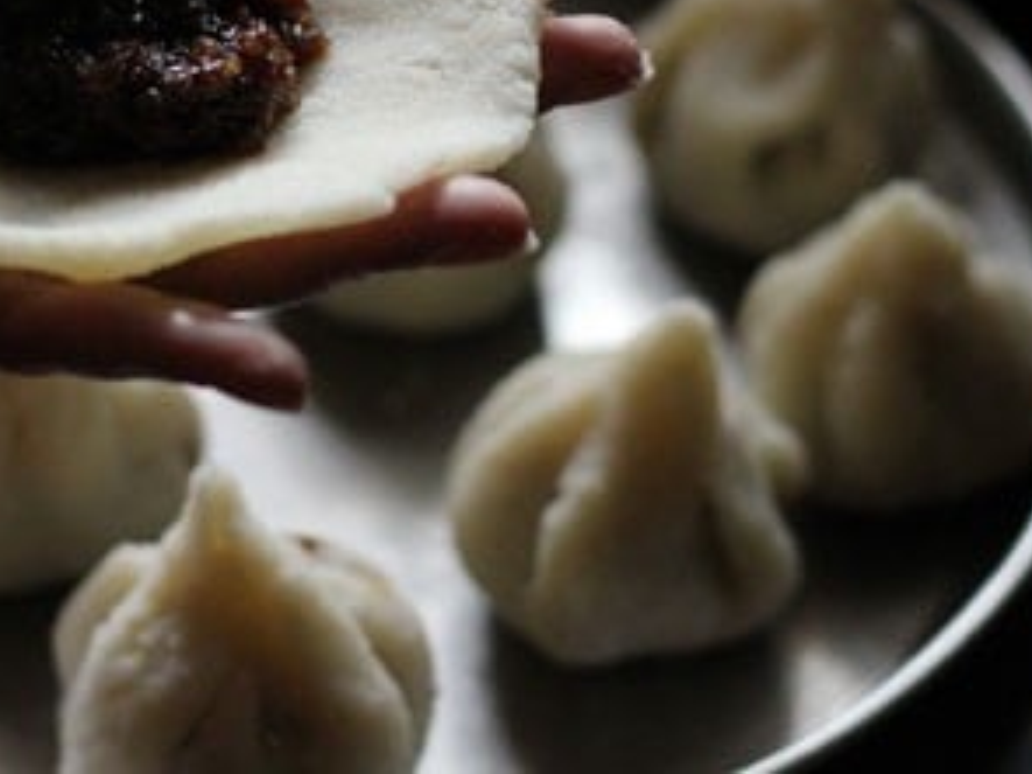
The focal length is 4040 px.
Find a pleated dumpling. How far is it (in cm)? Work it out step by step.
Position in the image: (627, 499)
Endpoints: (449, 506), (795, 492)
Apparent size = √((795 − 449)² + (506 − 492)²) = 346 px
True size ≈ 4.9 cm
Depth = focal length × true size ÷ apparent size = 4040 × 4.9 ÷ 346 = 57.2 cm
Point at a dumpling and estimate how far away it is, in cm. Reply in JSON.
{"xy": [327, 162], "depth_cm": 48.2}
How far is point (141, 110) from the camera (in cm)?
48.9
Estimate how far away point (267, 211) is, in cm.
46.9
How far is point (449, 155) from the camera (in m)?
0.48
